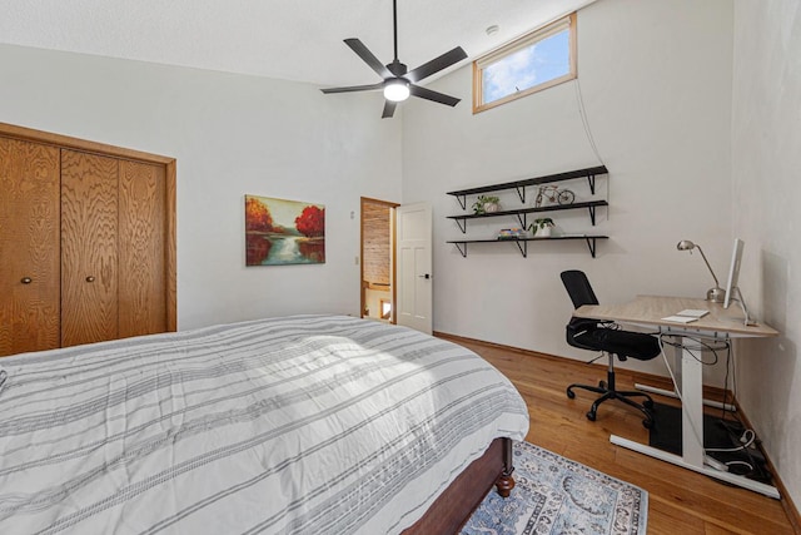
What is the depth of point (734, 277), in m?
1.828
